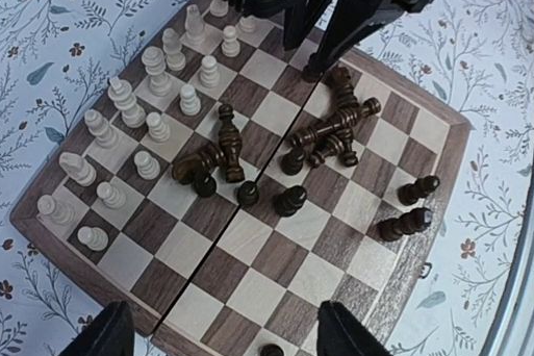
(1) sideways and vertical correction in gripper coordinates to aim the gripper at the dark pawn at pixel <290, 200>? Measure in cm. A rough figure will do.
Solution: Right 4 centimeters, down 4 centimeters
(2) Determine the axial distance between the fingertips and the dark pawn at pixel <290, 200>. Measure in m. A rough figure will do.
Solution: Approximately 0.12 meters
